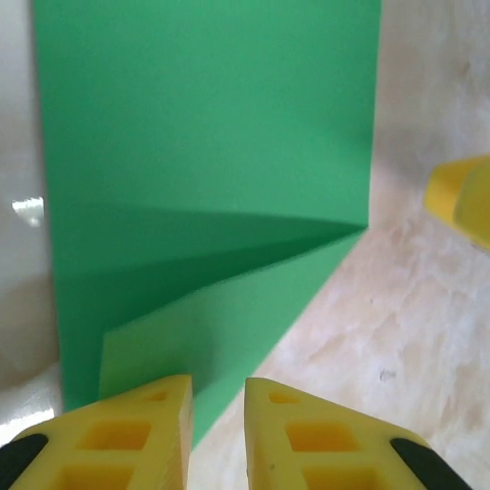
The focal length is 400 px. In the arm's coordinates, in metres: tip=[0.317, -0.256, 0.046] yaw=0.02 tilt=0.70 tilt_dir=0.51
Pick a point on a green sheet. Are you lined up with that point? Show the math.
Green sheet: pixel (208, 123)
Where the gripper would land, going straight down: (192, 375)
Gap right in the image ≈ 0.013 m
Gap up in the image ≈ 0.066 m
Image right, in the arm's axes = (cos(yaw), sin(yaw)) = (cos(0.02), sin(0.02)) = (1.000, 0.020)
Image up, in the arm's axes = (-sin(yaw), cos(yaw)) = (-0.020, 1.000)
Move = gap right × image right + gap up × image up = 0.013 × (1.000, 0.020) + 0.066 × (-0.020, 1.000) = (0.012, 0.066) m
Goal = tip + move = (0.317, -0.256) + (0.012, 0.066) = (0.329, -0.190) m
Distance to move = √(0.012² + 0.066²) = 0.067 m
Lined up (within 0.02 m)? 0.067 ≥ 0.02, so no
